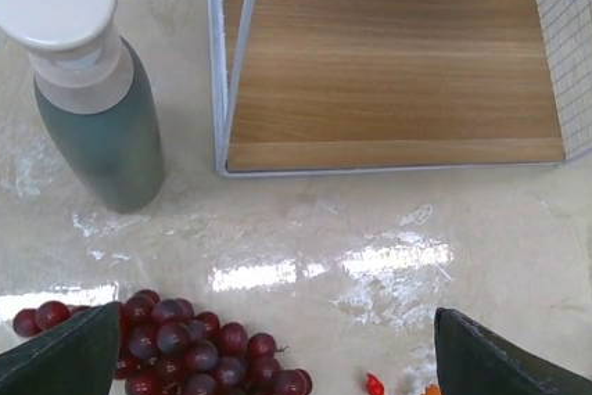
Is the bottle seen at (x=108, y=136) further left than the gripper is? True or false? true
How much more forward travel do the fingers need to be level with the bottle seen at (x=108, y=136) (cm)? 14.3 cm
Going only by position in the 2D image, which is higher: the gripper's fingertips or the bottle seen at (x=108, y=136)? the bottle seen at (x=108, y=136)
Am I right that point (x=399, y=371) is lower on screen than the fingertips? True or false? true
